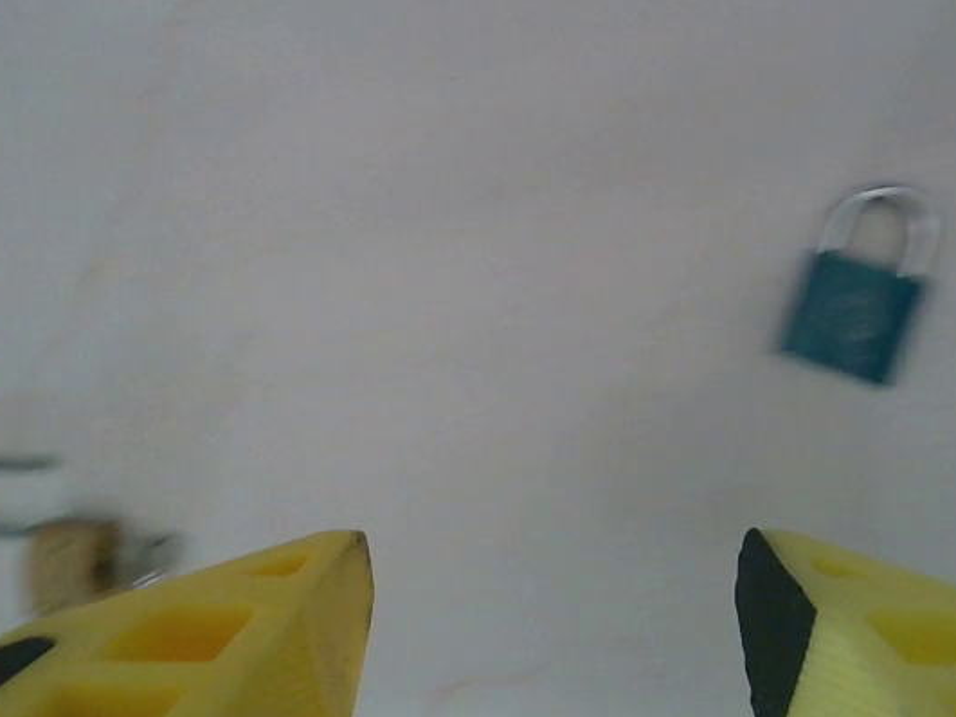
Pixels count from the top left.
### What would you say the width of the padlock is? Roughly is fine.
2 cm.

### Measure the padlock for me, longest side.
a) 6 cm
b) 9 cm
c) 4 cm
c) 4 cm

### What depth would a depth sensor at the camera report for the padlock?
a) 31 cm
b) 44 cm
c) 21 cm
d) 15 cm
d) 15 cm

